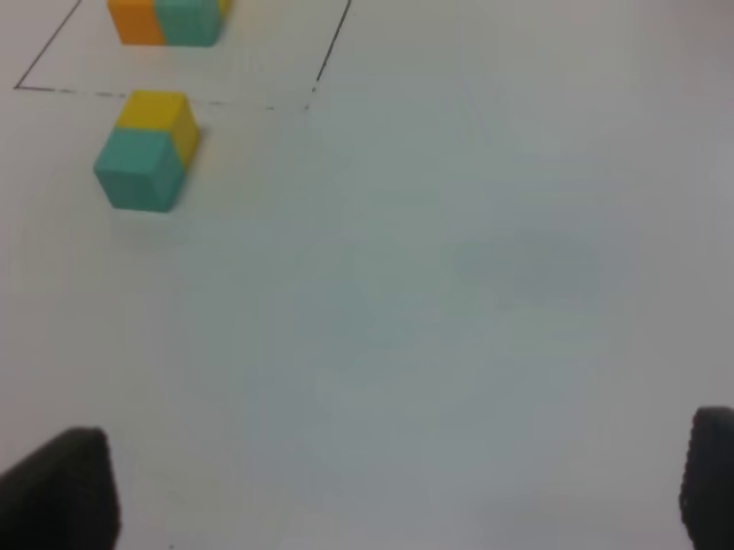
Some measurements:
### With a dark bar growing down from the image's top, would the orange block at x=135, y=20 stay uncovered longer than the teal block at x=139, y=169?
no

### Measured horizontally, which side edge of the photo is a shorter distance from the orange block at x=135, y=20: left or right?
left

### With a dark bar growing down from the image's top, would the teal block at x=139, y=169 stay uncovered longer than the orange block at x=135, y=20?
yes

